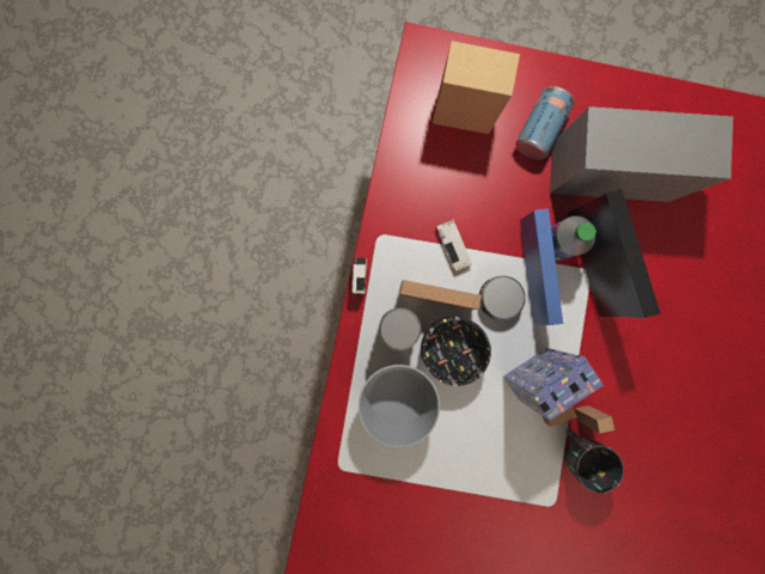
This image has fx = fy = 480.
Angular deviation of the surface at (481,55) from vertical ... 90°
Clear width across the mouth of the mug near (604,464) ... 7.9 cm
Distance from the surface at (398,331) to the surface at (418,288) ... 9.0 cm
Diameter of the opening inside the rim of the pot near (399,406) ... 13.9 cm
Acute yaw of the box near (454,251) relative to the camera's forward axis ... 21°
